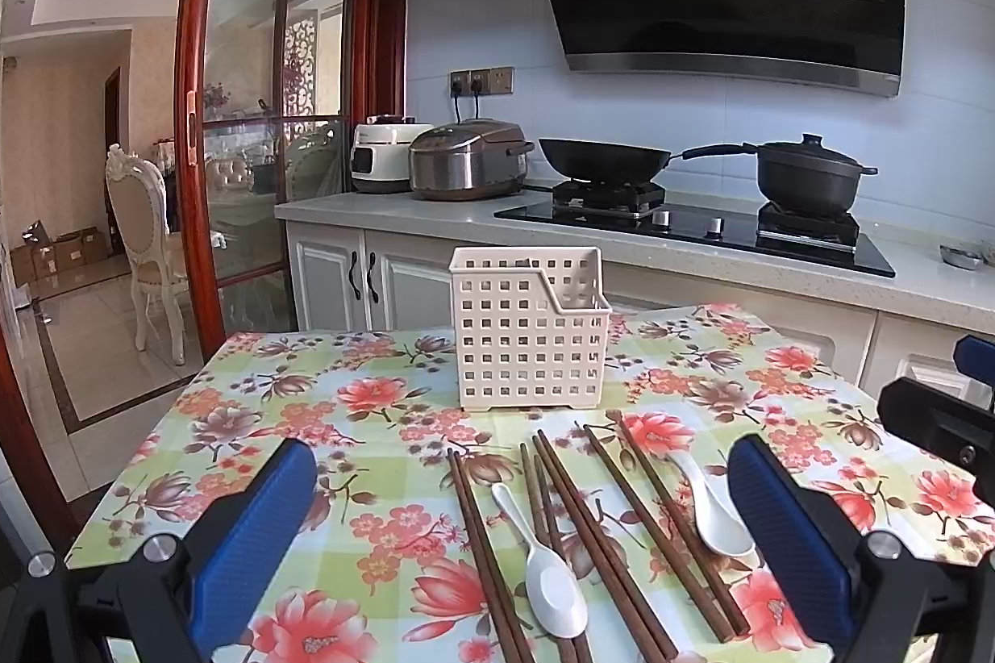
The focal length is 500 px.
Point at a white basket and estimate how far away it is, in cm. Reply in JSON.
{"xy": [530, 312], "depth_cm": 45.3}
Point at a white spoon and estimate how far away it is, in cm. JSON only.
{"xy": [553, 589], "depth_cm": 25.6}
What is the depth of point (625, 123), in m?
1.352
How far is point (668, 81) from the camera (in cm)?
125.2
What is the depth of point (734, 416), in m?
0.474
